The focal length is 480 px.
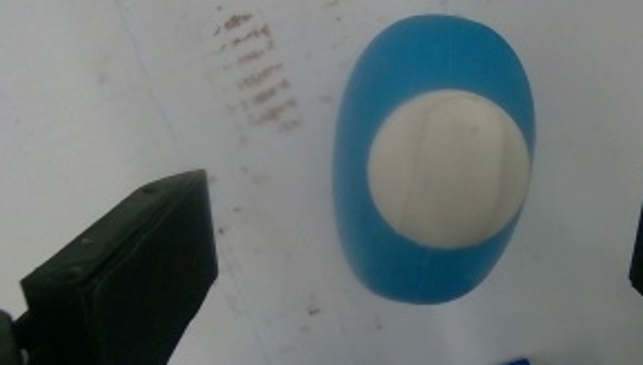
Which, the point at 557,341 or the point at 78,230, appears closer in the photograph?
the point at 557,341

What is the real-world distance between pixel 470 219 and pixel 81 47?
281 millimetres

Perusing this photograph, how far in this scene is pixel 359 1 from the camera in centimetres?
27.4

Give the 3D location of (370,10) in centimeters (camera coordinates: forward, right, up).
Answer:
(27.4, 2.9, 10.0)

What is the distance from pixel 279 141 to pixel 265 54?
52mm

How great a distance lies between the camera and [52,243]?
0.325 meters

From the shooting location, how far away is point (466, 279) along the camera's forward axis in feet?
0.427

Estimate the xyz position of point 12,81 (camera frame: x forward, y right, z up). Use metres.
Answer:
(0.307, -0.185, 0.062)

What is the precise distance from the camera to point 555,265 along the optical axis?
0.290 metres

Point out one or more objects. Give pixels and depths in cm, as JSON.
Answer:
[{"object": "cap", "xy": [448, 170], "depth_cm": 9.0}]

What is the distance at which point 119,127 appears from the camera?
0.999 feet

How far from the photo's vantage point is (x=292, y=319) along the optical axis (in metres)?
0.316

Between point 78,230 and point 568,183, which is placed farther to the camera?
point 78,230

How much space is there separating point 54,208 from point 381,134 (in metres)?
0.284

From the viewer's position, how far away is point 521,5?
0.263 meters

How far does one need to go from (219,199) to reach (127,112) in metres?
0.075

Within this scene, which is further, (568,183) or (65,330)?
(568,183)

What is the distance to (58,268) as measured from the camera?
67 millimetres
